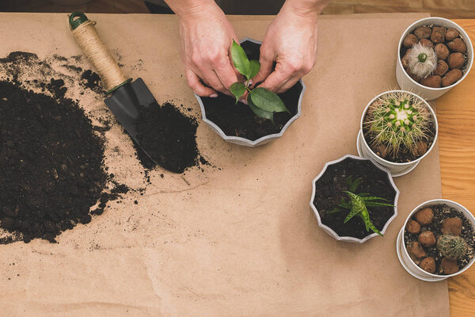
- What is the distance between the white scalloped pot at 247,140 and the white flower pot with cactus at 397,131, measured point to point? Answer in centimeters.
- 22.0 cm
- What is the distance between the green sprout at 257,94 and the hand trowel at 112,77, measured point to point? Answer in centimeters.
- 24.9 cm
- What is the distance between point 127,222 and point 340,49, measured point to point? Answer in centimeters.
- 44.7 cm
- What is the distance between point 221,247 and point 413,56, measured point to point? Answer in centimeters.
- 42.1 cm
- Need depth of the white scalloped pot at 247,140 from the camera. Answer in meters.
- 0.932 m
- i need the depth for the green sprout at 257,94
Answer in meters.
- 0.881 m
